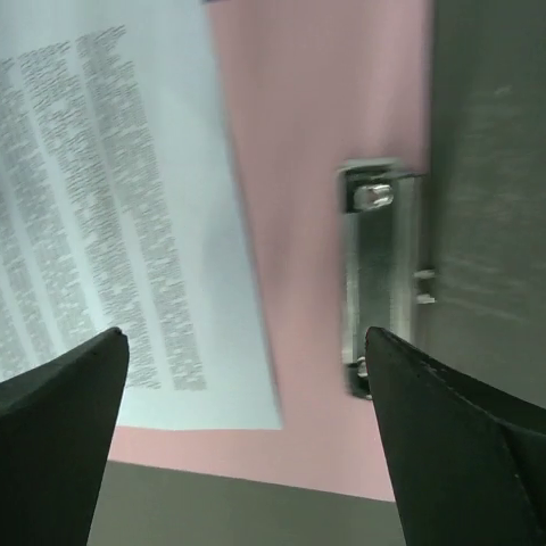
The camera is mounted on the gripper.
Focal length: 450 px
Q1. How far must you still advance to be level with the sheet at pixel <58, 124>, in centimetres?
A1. 9.6

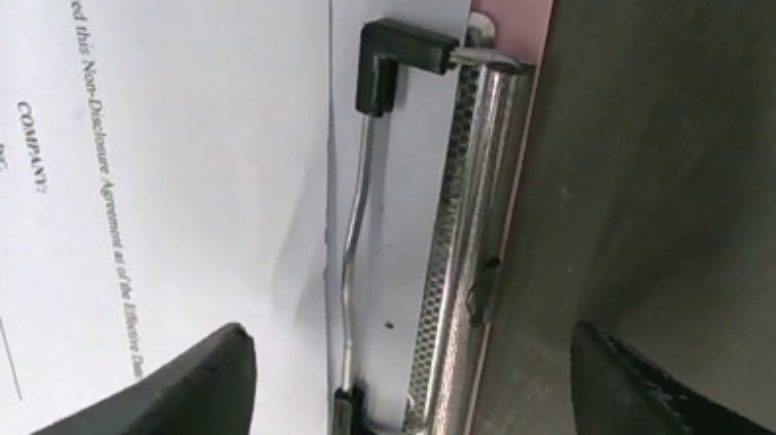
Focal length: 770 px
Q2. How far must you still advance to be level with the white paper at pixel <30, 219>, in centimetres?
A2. 3.0

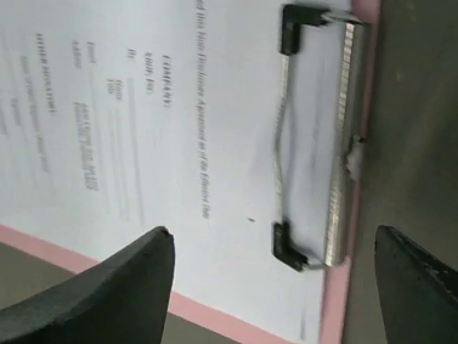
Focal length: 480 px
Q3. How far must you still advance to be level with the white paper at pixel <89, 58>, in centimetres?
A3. 8.5

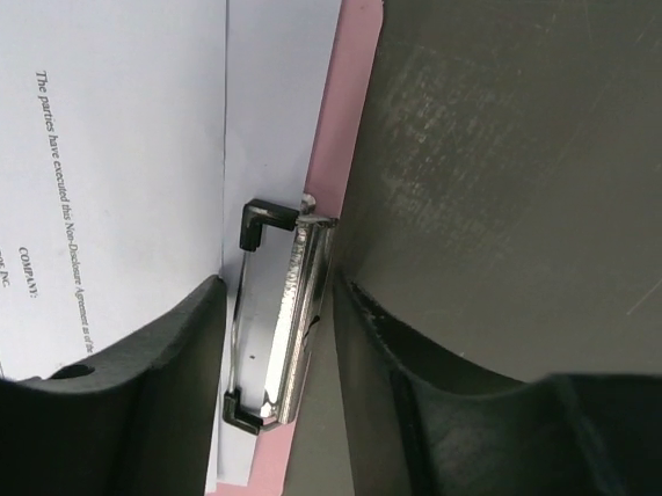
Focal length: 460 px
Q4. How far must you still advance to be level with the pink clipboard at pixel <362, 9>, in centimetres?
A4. 3.1

